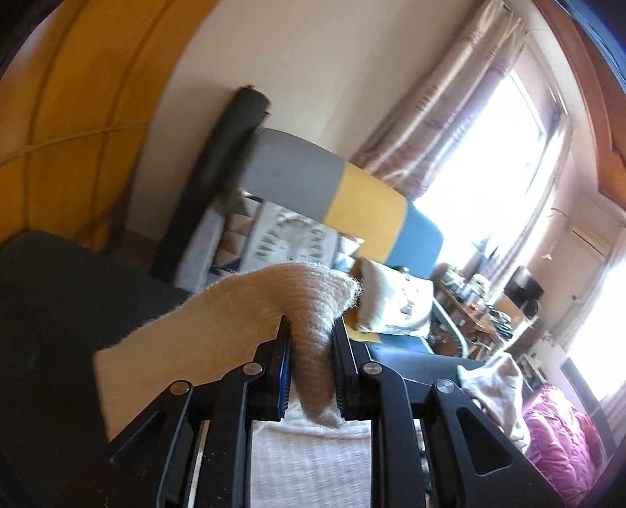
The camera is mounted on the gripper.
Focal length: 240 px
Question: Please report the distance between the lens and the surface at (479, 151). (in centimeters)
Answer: It's roughly 120 cm from the lens.

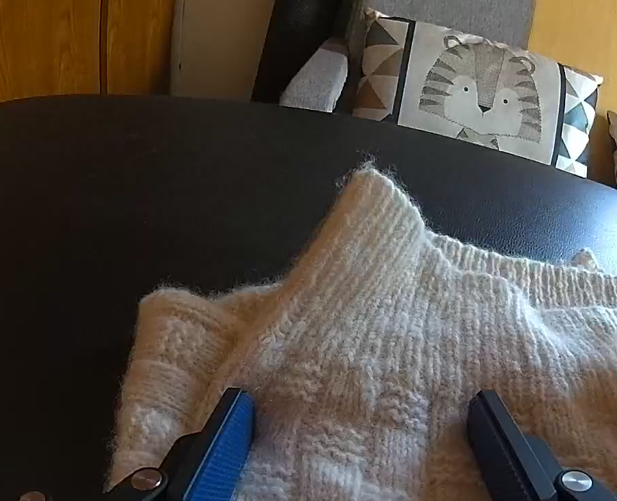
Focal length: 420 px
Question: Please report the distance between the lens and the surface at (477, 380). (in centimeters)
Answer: It's roughly 12 cm from the lens.

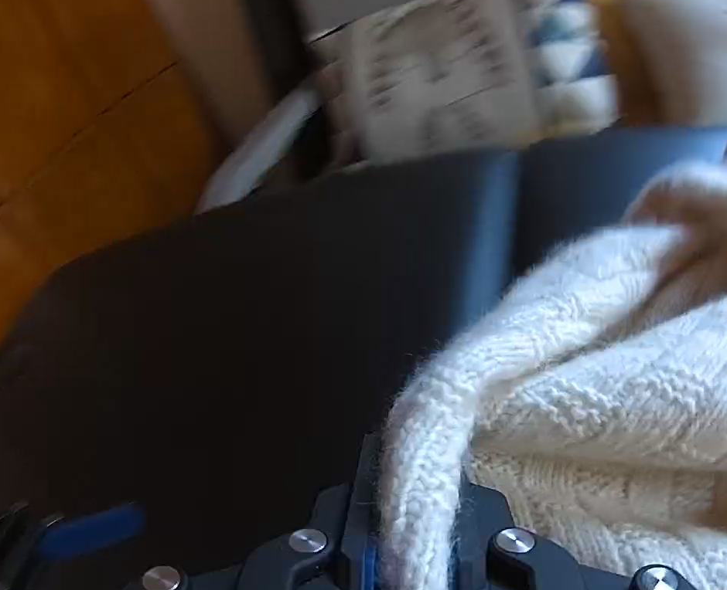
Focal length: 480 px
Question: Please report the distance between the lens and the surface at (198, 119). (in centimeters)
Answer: It's roughly 126 cm from the lens.

